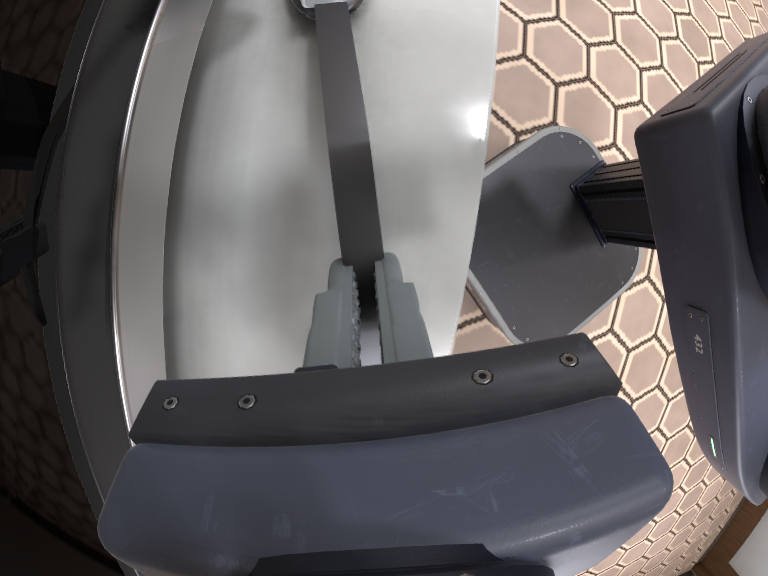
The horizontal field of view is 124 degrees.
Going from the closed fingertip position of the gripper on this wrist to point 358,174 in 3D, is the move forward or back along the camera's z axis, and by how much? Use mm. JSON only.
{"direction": "back", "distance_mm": 19}

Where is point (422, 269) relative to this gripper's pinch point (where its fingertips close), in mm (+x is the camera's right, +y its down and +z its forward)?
(30, -4, 39)

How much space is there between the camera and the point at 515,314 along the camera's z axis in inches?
31.82

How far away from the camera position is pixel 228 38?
17.3 centimetres

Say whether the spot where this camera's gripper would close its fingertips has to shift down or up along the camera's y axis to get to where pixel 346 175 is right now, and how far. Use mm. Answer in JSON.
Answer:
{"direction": "up", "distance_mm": 41}

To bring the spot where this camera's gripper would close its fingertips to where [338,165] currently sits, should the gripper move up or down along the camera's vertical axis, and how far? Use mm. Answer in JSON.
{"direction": "up", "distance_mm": 45}

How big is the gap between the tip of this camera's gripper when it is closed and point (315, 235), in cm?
5.2

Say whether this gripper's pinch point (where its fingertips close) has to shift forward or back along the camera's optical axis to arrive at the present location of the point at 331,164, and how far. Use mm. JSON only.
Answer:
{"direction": "back", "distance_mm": 21}

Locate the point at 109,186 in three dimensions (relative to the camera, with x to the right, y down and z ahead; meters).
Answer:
(-0.115, -0.043, 0.114)

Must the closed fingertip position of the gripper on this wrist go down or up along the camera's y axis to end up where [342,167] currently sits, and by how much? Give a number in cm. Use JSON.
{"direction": "up", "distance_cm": 4.4}

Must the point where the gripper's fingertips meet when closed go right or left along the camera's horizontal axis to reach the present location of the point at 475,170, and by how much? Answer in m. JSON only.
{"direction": "right", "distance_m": 0.061}

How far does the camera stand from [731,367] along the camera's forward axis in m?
0.16

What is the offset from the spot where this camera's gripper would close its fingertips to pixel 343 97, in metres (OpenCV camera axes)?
(-0.010, -0.079, -0.021)

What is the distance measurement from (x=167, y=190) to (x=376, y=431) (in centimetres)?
16.7

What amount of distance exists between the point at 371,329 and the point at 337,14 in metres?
0.17

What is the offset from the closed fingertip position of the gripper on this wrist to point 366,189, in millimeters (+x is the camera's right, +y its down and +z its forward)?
(1, -35, -18)

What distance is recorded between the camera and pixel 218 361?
0.21 metres

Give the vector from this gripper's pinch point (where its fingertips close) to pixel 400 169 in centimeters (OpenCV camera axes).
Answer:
(1.8, -6.0, 2.8)

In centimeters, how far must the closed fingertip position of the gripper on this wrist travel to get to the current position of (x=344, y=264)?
1.6
